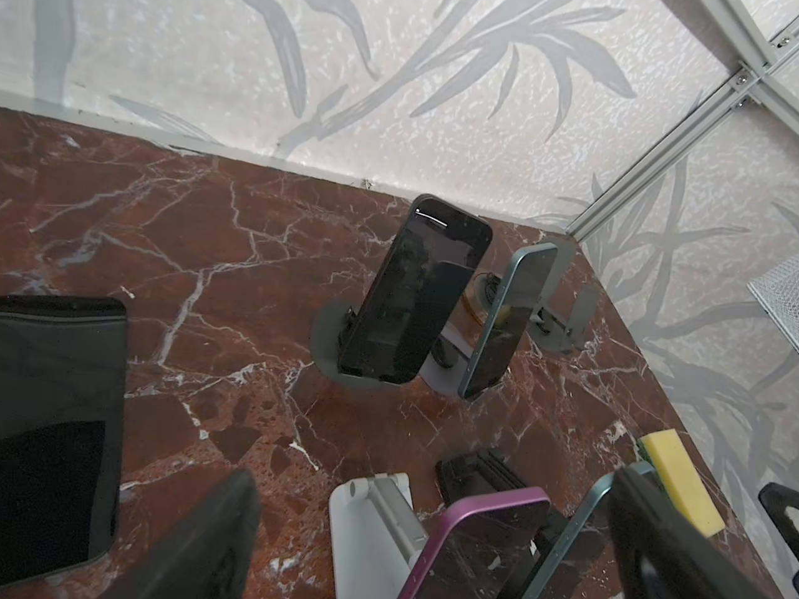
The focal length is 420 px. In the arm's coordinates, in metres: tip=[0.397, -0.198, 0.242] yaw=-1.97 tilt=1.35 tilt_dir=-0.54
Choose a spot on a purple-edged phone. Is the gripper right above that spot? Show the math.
Purple-edged phone: at (479, 540)
Where the gripper would land: below the picture
Gap right in the picture ≈ 0.091 m
Gap up in the picture ≈ 0.029 m
Picture right, in the arm's axes = (cos(yaw), sin(yaw)) = (cos(-1.97), sin(-1.97)) = (-0.389, -0.921)
Picture up, in the arm's axes = (-sin(yaw), cos(yaw)) = (0.921, -0.389)
Move = gap right × picture right + gap up × picture up = 0.091 × (-0.389, -0.921) + 0.029 × (0.921, -0.389) = (-0.009, -0.095) m
Target = tip + move = (0.397, -0.198) + (-0.009, -0.095) = (0.388, -0.293) m
Distance to move = √((-0.009)² + (-0.095)²) = 0.095 m
Lined up (within 0.02 m)? 0.095 ≥ 0.02, so no
